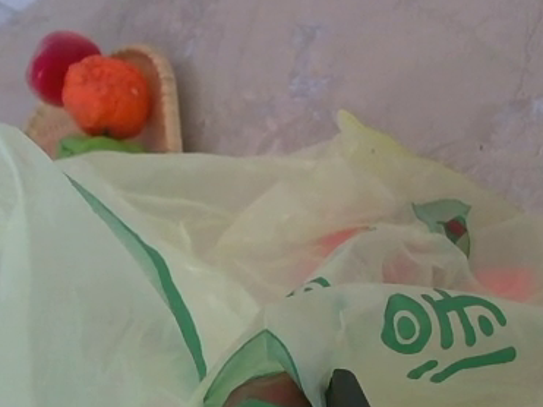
[request] With the gripper at the image centre, which of its sides is less likely to bump the orange fruit at pixel (106, 92), right or left?
1) left
2) right
[reply] 2)
[request] If you counted objects on each side of the photo's vertical midline, which side's count, right or left, would leave out the red apple?
1) right
2) left
[reply] 1)
[request] If the camera wanted to lean toward the red apple, which way would it lean, left or right?
1) right
2) left
[reply] 2)
